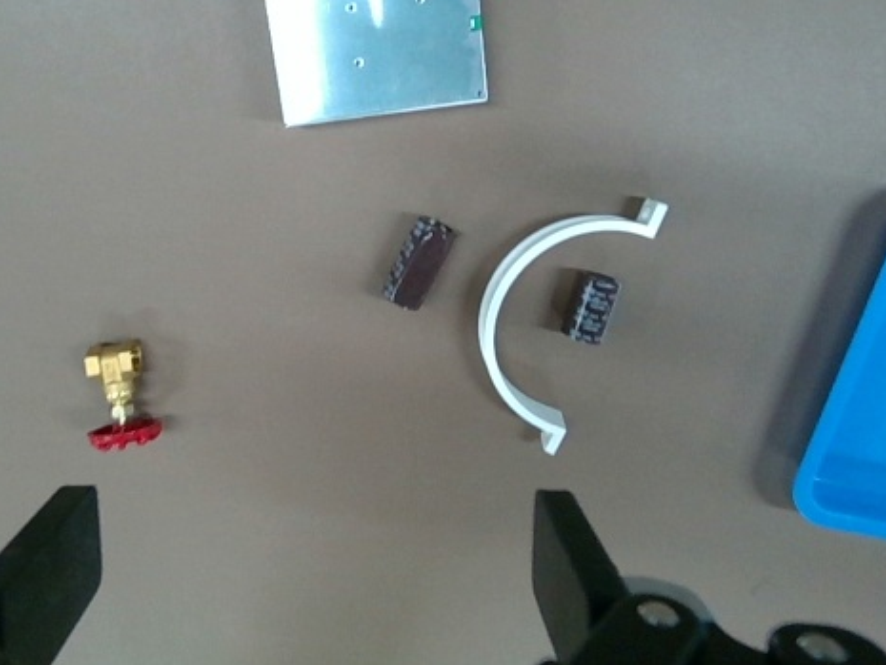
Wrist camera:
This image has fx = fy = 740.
**Question:** is the valve located at x=119, y=391 on the gripper's right side
Answer yes or no.
**Answer:** No.

**Question:** Given the gripper's current pointing direction, how far ahead of the fingertips is the valve located at x=119, y=391? Use a full sentence.
**Answer:** In the pointing direction, the distance still to close between the jaws and the valve located at x=119, y=391 is 36.2 centimetres.

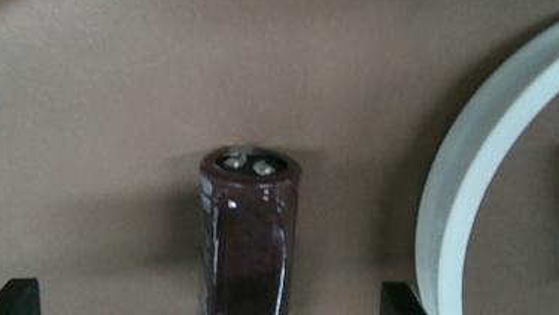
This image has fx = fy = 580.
**Question:** is the dark brown electrolytic capacitor located at x=245, y=262 on the gripper's right side
Answer yes or no.
**Answer:** Yes.

